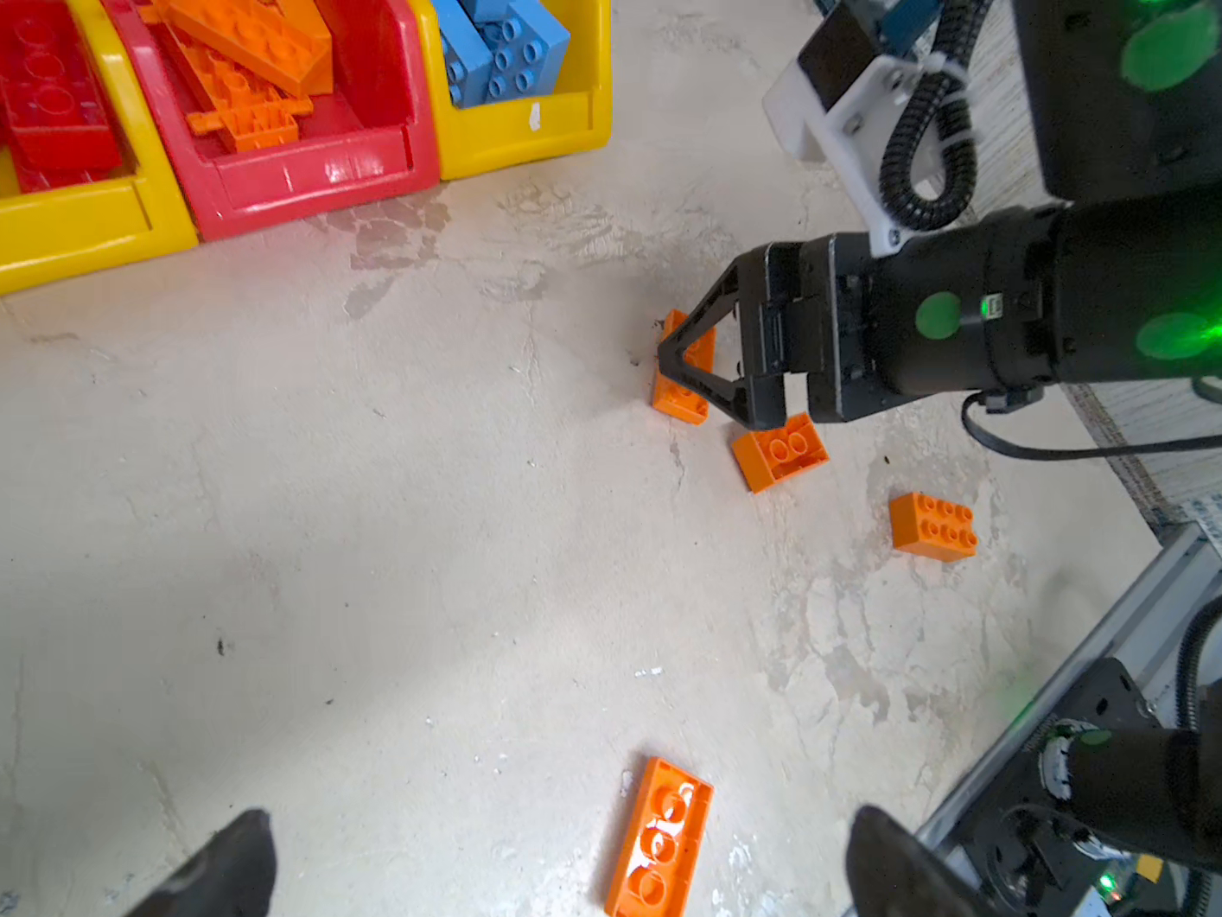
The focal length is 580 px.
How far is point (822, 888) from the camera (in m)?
0.289
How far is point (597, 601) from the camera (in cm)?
29.4
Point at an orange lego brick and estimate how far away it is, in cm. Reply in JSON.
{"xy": [675, 797], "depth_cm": 26.8}
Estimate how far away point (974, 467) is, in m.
0.425
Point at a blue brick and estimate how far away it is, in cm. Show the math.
Location: (525, 41)
Edge pixels: (492, 52), (568, 44)
Size in pixels = sqrt((568 - 492)^2 + (52 - 44)^2) = 76 px
Physical size ≈ 4.3 cm
Distance from the camera = focal length * physical size / size in pixels = 580 * 4.3 / 76 = 32.8 cm
